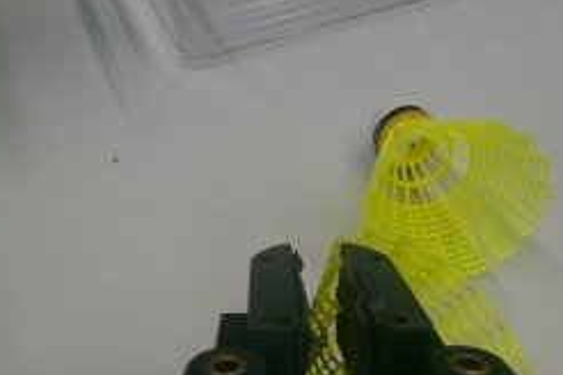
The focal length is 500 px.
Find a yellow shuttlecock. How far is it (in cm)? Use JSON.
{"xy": [458, 195], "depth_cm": 20.2}
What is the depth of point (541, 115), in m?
0.24
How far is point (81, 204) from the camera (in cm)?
21.4
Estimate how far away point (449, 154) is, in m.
0.20
